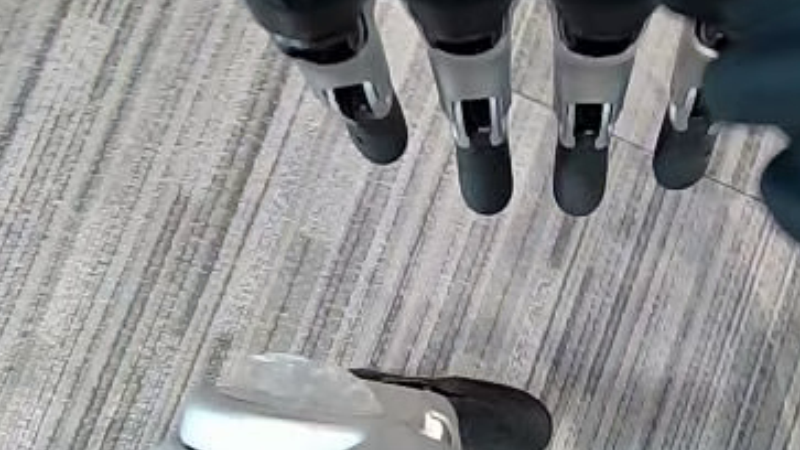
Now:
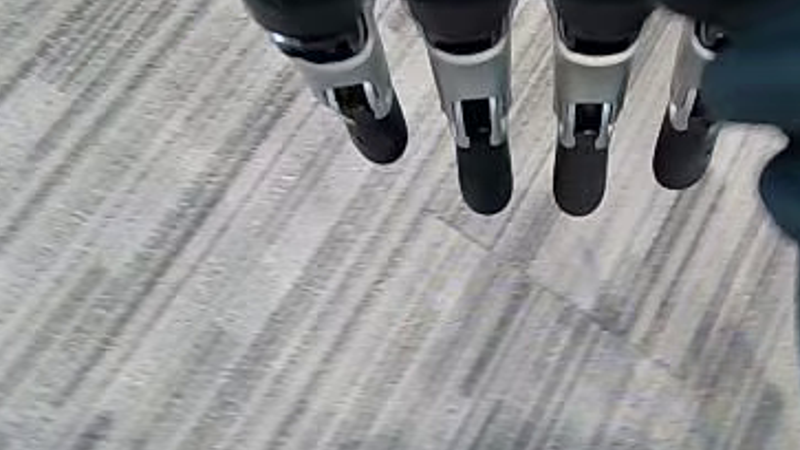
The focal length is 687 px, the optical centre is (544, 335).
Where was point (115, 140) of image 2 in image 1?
[164, 63]
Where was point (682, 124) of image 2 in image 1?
on the gripper
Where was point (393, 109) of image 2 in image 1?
on the gripper
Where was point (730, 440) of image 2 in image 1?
out of view
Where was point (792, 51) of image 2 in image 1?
on the gripper
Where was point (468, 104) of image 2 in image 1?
on the gripper
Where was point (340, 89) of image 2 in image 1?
on the gripper
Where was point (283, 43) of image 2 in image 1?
on the gripper
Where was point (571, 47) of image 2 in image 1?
on the gripper
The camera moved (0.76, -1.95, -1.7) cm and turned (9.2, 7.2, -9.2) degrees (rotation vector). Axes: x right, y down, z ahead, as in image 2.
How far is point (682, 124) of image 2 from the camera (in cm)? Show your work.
Same point in image 1: it moves with the camera, so can't triangulate
Depth ≈ 14.6 cm
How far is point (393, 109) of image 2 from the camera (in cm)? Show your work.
Same point in image 1: it moves with the camera, so can't triangulate
Depth ≈ 16.4 cm
